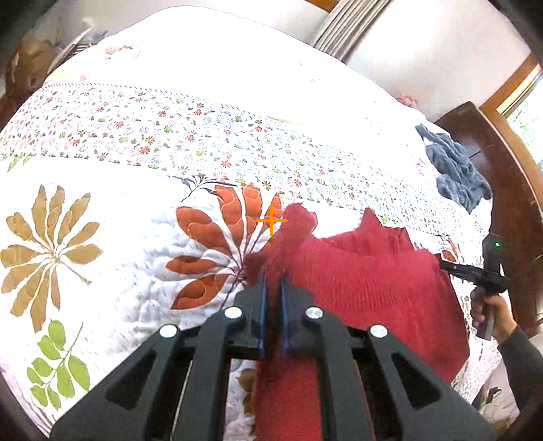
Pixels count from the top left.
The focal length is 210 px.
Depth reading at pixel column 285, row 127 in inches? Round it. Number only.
14

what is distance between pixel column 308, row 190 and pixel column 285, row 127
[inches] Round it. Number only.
5

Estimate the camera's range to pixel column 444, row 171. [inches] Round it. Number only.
27

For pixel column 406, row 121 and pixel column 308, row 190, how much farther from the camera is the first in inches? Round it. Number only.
21

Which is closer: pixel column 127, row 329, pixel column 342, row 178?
pixel column 127, row 329

